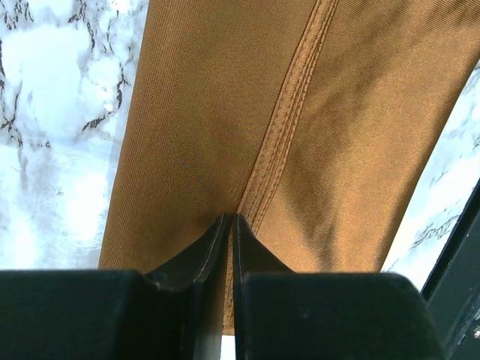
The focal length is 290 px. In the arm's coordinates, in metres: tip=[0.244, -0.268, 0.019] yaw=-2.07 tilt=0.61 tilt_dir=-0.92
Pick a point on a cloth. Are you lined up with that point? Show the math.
Cloth: pixel (295, 115)
Where the gripper would land if lowered vertically: (228, 218)
Offset right in the image ≈ 0.035 m
Offset up in the image ≈ 0.051 m
Image right, in the arm's axes = (cos(yaw), sin(yaw)) = (cos(-2.07), sin(-2.07)) = (-0.479, -0.878)
Image up, in the arm's axes = (-sin(yaw), cos(yaw)) = (0.878, -0.479)
Move = offset right · image right + offset up · image up = 0.035 · (-0.479, -0.878) + 0.051 · (0.878, -0.479) = (0.028, -0.055) m
Goal = tip + move = (0.244, -0.268) + (0.028, -0.055) = (0.272, -0.323) m
Distance to move = √(0.028² + (-0.055)²) = 0.062 m
Lined up (within 0.02 m)? 0.062 ≥ 0.02, so no
